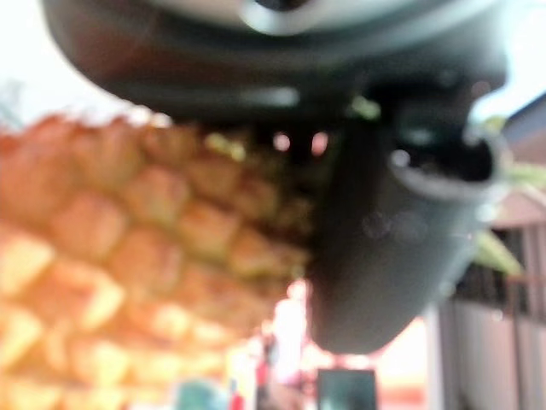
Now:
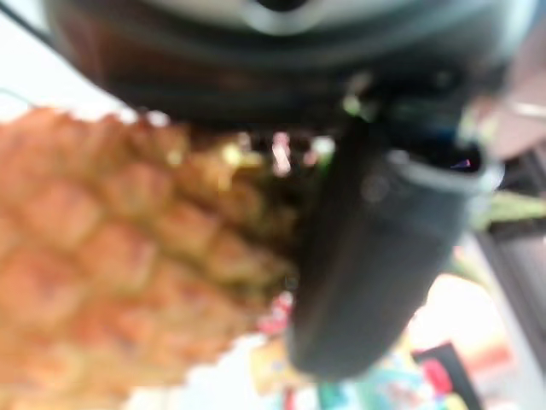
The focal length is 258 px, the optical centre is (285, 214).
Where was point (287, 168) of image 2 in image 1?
moved
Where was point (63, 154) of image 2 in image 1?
moved
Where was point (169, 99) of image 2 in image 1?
on the gripper
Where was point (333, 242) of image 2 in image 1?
on the gripper
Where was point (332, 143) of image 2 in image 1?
moved
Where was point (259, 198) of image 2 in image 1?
moved
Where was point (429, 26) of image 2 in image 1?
on the gripper
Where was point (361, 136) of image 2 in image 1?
on the gripper
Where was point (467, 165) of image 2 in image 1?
on the gripper
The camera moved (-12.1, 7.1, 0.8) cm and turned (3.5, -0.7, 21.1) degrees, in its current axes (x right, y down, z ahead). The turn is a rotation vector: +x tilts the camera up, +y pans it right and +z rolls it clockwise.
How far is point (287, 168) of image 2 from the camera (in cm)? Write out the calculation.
In image 1: it moved, so can't triangulate
Depth ≈ 9.8 cm
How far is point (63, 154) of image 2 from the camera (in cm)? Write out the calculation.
In image 1: it moved, so can't triangulate
Depth ≈ 7.3 cm
